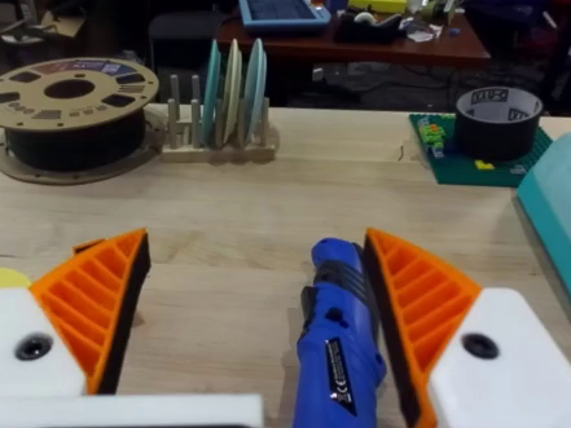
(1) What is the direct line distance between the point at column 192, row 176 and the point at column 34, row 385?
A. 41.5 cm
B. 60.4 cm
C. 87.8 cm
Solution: A
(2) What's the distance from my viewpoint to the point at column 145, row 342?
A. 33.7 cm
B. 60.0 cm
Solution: A
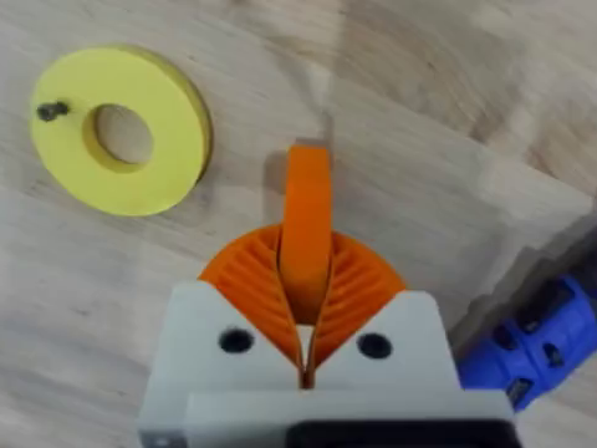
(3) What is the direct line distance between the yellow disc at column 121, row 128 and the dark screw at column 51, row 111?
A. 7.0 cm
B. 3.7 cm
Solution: B
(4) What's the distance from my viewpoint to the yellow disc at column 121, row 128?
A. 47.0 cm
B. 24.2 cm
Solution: B
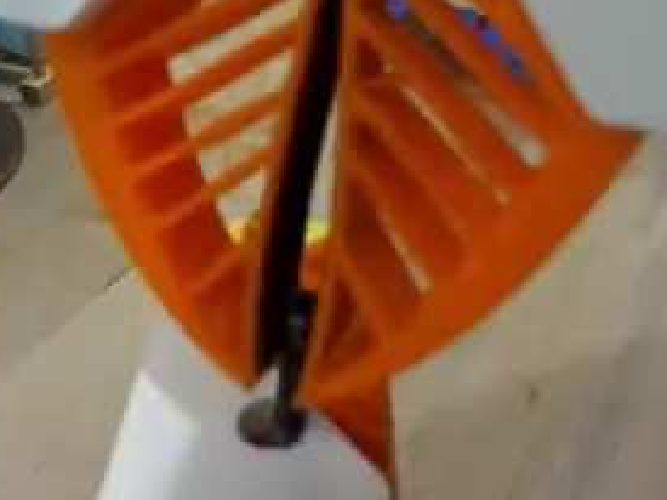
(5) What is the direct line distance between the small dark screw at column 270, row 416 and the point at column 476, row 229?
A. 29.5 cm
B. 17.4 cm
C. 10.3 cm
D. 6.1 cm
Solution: D
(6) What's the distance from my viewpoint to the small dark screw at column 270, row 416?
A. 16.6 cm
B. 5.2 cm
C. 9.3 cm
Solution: A
